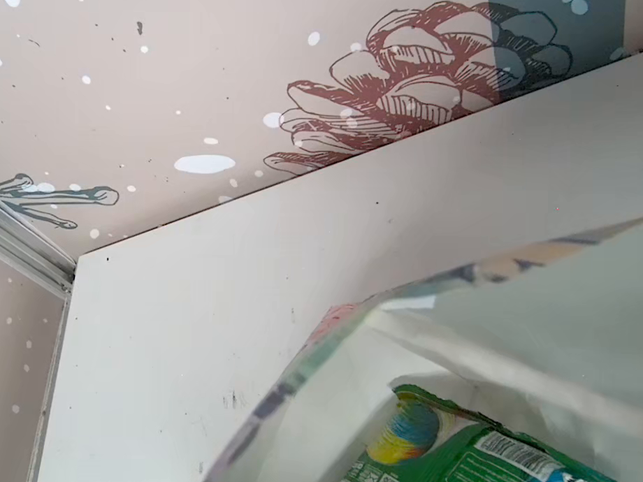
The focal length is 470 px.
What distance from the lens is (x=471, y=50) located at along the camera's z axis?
0.46 meters

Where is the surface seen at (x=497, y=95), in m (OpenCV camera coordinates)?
(0.148, -0.122, 0.497)

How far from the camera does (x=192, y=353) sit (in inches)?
17.70

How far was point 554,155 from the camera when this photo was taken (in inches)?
17.37

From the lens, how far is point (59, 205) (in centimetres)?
52.2

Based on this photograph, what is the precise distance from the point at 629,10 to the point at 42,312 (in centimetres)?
66.6

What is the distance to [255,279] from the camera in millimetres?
469

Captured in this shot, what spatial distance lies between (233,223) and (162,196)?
96mm

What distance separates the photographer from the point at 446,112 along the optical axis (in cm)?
50.4

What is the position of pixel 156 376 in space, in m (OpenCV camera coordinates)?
(-0.167, 0.129, 0.448)

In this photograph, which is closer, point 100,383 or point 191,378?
point 191,378

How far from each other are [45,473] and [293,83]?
44.8cm

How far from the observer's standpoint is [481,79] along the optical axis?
0.48 meters

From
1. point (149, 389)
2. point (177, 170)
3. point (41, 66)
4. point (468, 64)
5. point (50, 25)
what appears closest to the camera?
point (50, 25)

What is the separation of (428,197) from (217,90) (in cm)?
21.1

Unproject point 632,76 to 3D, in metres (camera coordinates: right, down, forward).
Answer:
(0.228, -0.118, 0.457)

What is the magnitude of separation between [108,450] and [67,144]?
0.994ft

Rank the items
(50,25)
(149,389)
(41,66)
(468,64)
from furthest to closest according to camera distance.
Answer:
(468,64), (149,389), (41,66), (50,25)

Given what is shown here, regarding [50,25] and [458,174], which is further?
[458,174]

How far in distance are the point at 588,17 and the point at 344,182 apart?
0.22 m

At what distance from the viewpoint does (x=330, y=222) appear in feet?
1.56

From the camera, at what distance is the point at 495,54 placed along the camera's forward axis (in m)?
0.47

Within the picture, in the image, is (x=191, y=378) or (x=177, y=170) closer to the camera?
(x=191, y=378)
